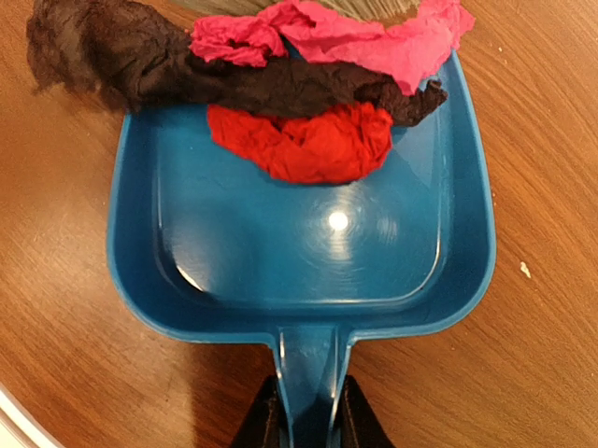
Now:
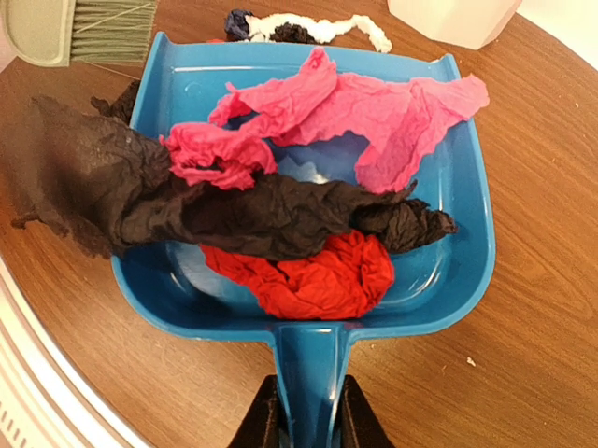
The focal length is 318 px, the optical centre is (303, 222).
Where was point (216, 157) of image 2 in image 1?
moved
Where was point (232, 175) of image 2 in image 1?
moved
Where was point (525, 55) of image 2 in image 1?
out of view
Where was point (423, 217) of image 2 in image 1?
moved
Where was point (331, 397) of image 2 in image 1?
moved
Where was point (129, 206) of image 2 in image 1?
on the gripper
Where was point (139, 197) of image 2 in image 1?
on the gripper
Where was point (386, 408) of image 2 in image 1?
[393, 345]
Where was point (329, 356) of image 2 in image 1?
moved
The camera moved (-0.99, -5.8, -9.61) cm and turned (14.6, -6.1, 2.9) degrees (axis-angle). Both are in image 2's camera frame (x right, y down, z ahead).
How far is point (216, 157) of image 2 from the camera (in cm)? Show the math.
In image 1: it moved, so can't triangulate
Depth ≈ 8.6 cm
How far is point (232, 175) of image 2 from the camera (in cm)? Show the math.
In image 1: it moved, so can't triangulate
Depth ≈ 8.7 cm
